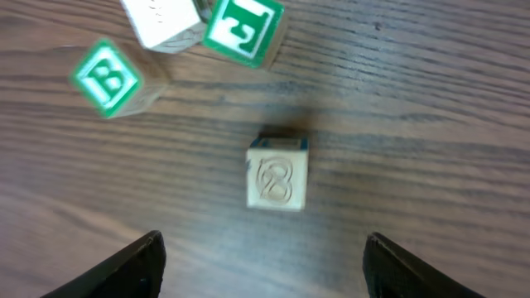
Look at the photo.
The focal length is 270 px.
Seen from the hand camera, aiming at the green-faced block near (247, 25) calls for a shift up.
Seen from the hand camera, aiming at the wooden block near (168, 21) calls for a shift up.
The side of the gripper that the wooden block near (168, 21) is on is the left.
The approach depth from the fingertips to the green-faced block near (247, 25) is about 6 centimetres.
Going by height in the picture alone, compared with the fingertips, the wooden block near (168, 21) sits higher.
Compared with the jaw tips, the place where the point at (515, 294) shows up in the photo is lower.
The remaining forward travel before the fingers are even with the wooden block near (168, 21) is 6 centimetres.
